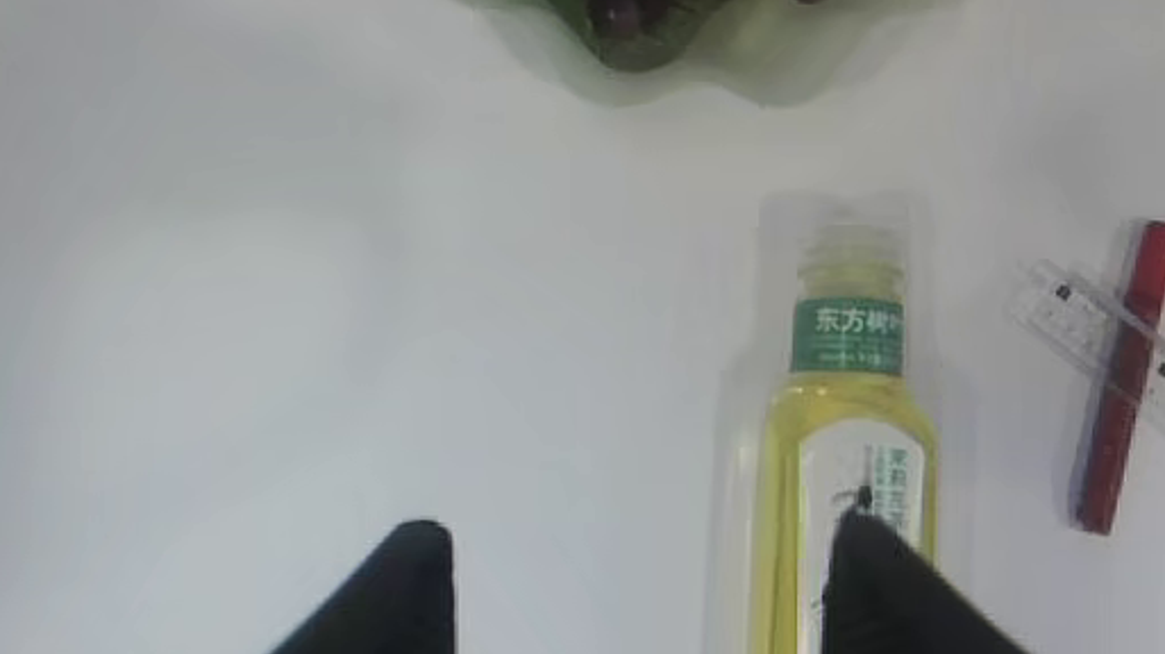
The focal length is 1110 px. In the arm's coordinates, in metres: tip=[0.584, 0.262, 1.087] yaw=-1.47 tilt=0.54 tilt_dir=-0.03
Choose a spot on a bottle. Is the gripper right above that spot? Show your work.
Bottle: at (850, 441)
Where the gripper would land: (562, 521)
Offset right in the image: about 0.096 m
Offset up in the image: about 0.029 m
Image right, in the arm's axes = (cos(yaw), sin(yaw)) = (cos(-1.47), sin(-1.47)) = (0.101, -0.995)
Image up, in the arm's axes = (-sin(yaw), cos(yaw)) = (0.995, 0.101)
Move = offset right * image right + offset up * image up = 0.096 * (0.101, -0.995) + 0.029 * (0.995, 0.101) = (0.039, -0.093) m
Goal = tip + move = (0.584, 0.262) + (0.039, -0.093) = (0.623, 0.169) m
Length of the move = sqrt(0.039^2 + (-0.093)^2) = 0.101 m
Lined up (within 0.02 m)? 0.101 >= 0.02, so no
